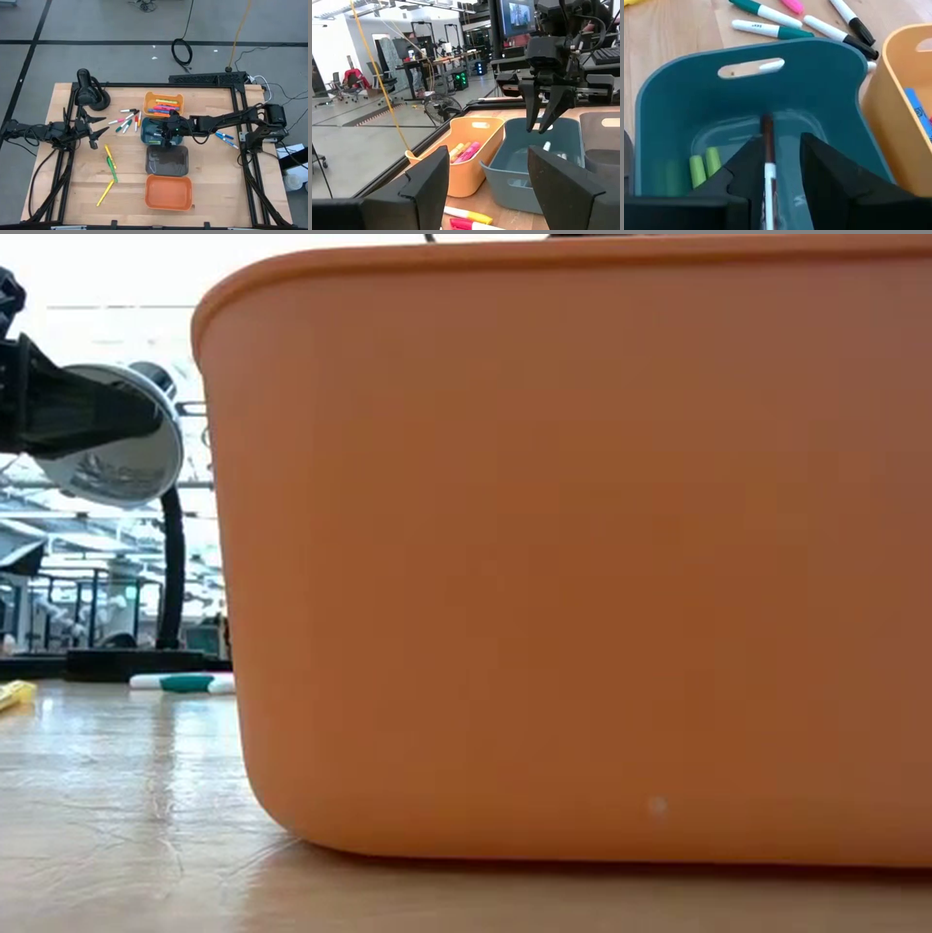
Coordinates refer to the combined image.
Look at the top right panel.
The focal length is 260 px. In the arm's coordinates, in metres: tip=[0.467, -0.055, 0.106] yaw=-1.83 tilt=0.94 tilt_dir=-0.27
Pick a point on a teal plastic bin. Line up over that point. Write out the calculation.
Teal plastic bin: pixel (746, 110)
Spot straight below the gripper: (766, 200)
Offset right in the picture ≈ -0.015 m
Offset up in the picture ≈ 0.069 m
Picture right, in the arm's axes = (cos(yaw), sin(yaw)) = (cos(-1.83), sin(-1.83)) = (-0.256, -0.967)
Picture up, in the arm's axes = (-sin(yaw), cos(yaw)) = (0.967, -0.256)
Move = offset right * picture right + offset up * picture up = -0.015 * (-0.256, -0.967) + 0.069 * (0.967, -0.256) = (0.071, -0.003) m
Goal = tip + move = (0.467, -0.055) + (0.071, -0.003) = (0.538, -0.058) m
Distance to move = sqrt(0.071^2 + (-0.003)^2) = 0.071 m
Lined up before moving (within 0.02 m)? 0.071 >= 0.02, so no
